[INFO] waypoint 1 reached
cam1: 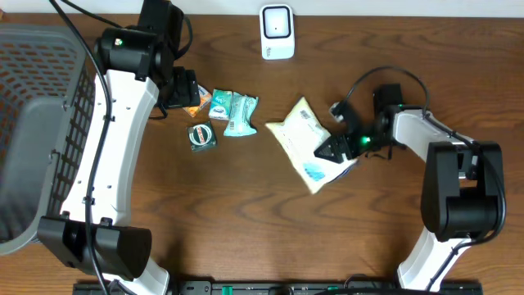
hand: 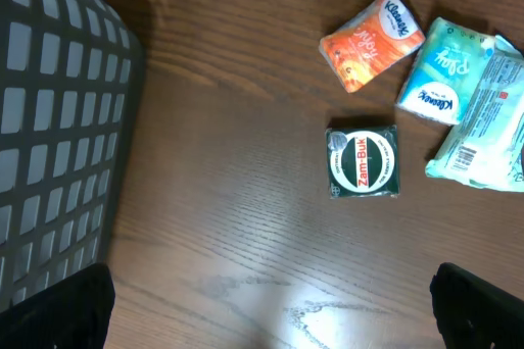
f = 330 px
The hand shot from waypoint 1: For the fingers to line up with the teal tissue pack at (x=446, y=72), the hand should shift 14 cm right.
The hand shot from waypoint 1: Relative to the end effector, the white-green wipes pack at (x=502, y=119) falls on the right.
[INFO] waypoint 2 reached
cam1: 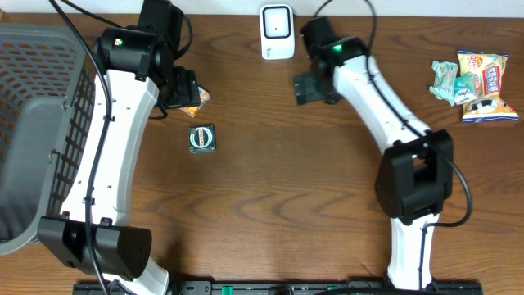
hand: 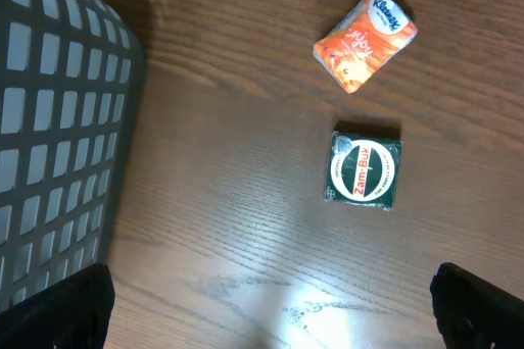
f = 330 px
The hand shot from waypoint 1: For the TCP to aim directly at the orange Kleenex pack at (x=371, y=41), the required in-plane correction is 8 cm right and 4 cm up.
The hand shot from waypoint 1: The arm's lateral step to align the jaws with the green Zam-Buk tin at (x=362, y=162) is 8 cm right.
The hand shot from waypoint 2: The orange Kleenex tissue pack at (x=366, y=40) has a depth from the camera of 27 cm.
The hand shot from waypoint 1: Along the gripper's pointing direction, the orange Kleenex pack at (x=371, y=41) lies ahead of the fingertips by 22 cm.
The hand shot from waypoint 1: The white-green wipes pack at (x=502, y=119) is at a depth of 26 cm.
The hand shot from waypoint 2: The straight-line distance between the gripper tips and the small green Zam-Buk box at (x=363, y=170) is 22 cm.
